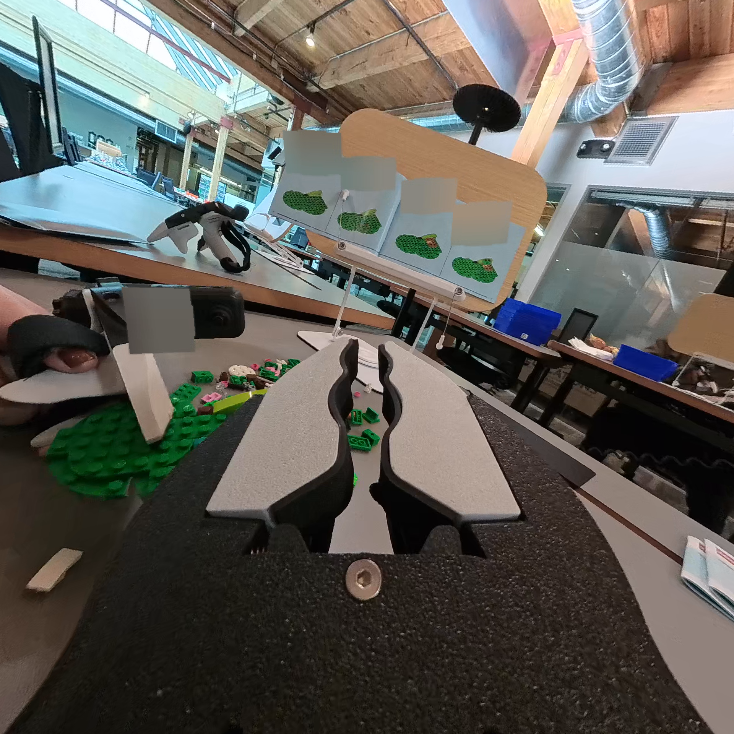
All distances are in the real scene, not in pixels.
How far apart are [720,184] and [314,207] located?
13.093 ft

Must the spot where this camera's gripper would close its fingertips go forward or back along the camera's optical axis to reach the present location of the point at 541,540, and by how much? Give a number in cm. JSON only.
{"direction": "back", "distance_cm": 8.5}

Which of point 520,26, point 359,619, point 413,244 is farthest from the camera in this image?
point 520,26

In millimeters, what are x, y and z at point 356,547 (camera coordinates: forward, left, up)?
(192, 6, -112)

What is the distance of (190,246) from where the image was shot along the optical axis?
2.368 ft

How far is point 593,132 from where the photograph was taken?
323.7cm

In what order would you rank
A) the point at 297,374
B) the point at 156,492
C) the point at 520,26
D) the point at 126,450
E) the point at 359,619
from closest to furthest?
1. the point at 359,619
2. the point at 156,492
3. the point at 297,374
4. the point at 126,450
5. the point at 520,26

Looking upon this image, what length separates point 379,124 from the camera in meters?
0.481

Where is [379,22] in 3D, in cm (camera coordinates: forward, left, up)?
(370.5, -15.4, 414.2)

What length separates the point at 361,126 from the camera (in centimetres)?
48.2

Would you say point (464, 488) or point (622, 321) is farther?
point (622, 321)

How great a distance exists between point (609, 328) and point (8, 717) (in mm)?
4089

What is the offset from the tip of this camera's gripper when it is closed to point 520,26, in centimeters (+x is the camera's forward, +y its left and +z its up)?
(217.9, -115.7, 256.0)

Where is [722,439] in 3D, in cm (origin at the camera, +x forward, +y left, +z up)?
(111.6, -128.9, -26.4)

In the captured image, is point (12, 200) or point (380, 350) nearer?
point (380, 350)

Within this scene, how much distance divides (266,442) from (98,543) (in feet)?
0.445

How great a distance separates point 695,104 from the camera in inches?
107.13

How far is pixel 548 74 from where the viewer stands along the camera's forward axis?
2430 mm

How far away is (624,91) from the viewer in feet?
7.565

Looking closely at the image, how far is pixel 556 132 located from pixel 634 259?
1.739 m

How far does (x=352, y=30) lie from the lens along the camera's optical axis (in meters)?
4.008

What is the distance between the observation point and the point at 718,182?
263.4cm

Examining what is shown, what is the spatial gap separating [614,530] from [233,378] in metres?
0.427

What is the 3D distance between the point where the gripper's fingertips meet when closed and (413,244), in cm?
38.6

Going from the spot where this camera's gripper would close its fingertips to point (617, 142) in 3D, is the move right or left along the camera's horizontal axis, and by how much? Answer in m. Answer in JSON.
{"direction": "right", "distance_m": 2.547}

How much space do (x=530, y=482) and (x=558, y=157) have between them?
15.547 feet
